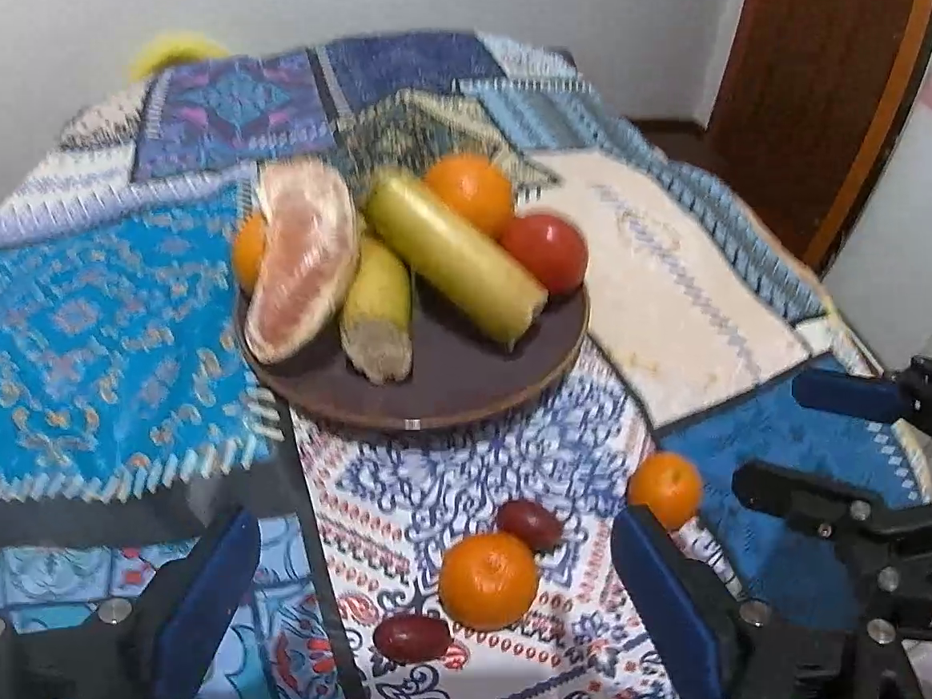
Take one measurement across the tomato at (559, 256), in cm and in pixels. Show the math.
Physical size: about 4.9 cm
Endpoints: (518, 216), (583, 280)
Size in pixels = sqrt((583 - 518)^2 + (280 - 216)^2) = 91 px
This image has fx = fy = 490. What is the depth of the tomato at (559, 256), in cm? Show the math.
Depth = focal length * physical size / size in pixels = 490 * 4.9 / 91 = 26.4 cm
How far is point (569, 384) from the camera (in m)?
0.246
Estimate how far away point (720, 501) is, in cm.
21.3
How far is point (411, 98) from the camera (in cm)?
43.2
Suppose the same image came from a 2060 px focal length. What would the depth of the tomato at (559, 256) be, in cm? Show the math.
Depth = focal length * physical size / size in pixels = 2060 * 4.9 / 91 = 110.9 cm
